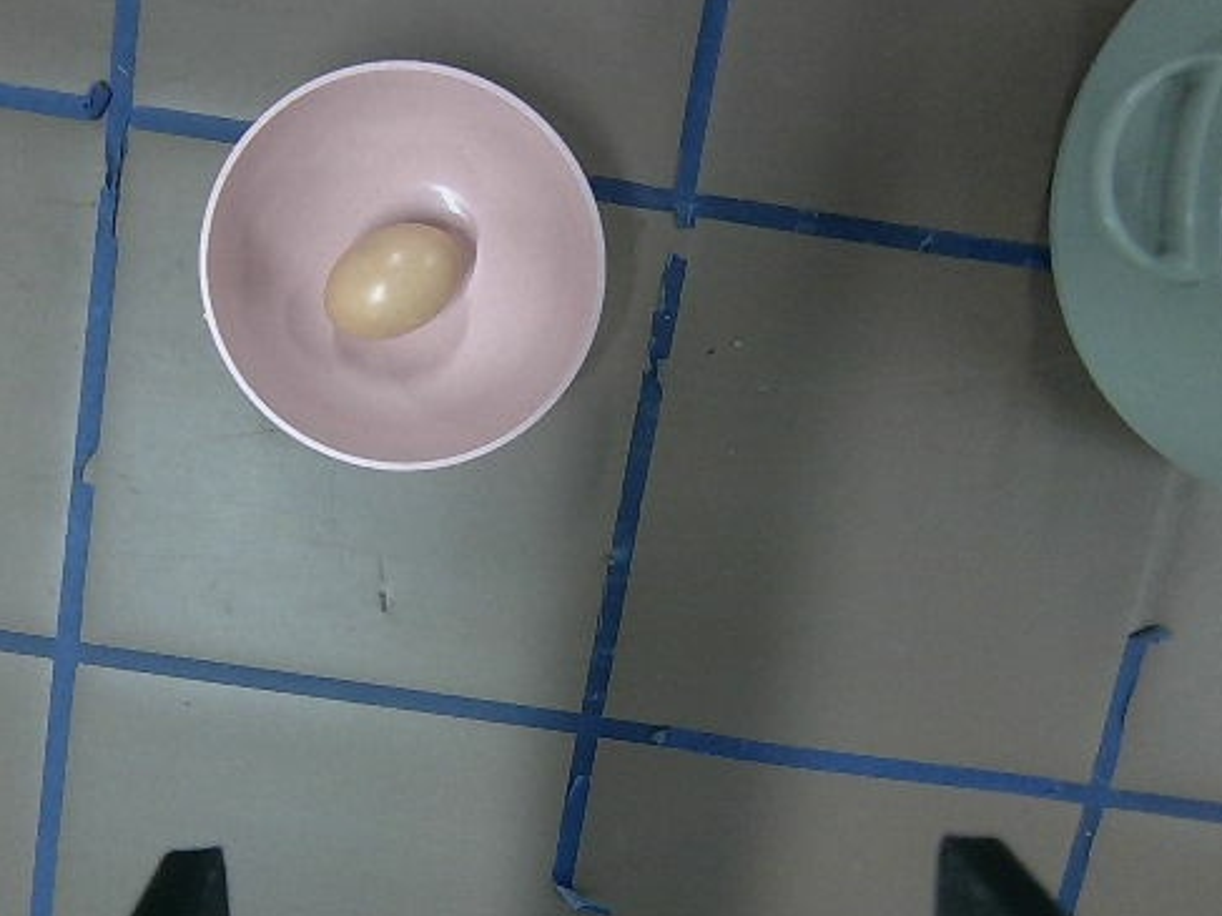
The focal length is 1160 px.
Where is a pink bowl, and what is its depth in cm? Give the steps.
Pixel: (380, 141)
Edges: (402, 61), (402, 468)
Apparent size = 468 - 61 = 407 px
True size ≈ 15.0 cm
Depth = focal length · true size / apparent size = 1160 · 15.0 / 407 = 42.8 cm
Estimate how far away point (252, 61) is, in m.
0.480
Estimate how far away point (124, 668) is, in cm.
53.1
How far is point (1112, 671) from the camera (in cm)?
53.1
